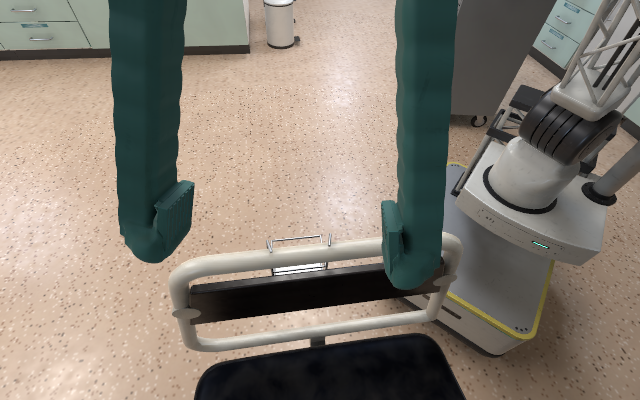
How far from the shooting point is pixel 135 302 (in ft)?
4.056

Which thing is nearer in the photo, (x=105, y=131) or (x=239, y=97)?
(x=105, y=131)

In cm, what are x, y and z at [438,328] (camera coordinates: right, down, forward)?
(46.7, 50.6, 121.6)

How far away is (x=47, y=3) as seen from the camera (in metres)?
2.147

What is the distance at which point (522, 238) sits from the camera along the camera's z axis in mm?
855

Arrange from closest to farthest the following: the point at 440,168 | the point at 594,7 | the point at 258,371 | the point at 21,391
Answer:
the point at 440,168 → the point at 258,371 → the point at 21,391 → the point at 594,7

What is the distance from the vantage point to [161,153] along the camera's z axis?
6.81 inches

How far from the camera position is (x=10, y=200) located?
1544 mm

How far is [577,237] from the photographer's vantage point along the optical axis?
81.1cm

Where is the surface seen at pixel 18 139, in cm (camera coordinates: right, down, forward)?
(-180.0, -36.1, 184.2)

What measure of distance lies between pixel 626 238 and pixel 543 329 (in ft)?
2.554

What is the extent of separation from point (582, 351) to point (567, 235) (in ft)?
2.303

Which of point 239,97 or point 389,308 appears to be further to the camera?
point 239,97

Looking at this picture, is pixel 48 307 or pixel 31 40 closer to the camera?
pixel 48 307

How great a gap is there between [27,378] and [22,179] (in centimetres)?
109.2

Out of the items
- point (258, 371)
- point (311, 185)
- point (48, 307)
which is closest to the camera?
point (258, 371)

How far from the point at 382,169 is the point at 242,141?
870mm

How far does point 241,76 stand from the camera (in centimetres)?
242.0

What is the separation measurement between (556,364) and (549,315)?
193mm

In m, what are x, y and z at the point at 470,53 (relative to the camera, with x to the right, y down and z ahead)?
(0.820, -0.798, 1.682)

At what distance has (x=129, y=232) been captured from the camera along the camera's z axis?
0.189 meters

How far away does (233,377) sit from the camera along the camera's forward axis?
56.8 cm

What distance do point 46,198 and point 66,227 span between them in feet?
0.845
